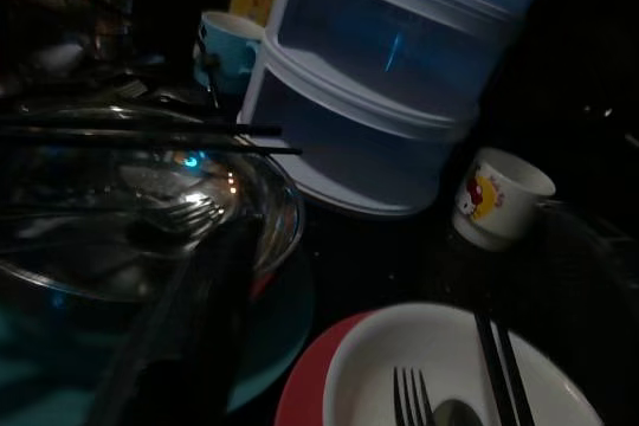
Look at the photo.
**After spinning the image half a turn, is the cartoon-printed cup on the left-hand side?**
Yes.

**On which side should I place a label so it stays clear of the cartoon-printed cup, right or left?**
Left.

**Want the white dish located at (428, 337) farther from the image centre? Push it from which side, left or right?**
Left.

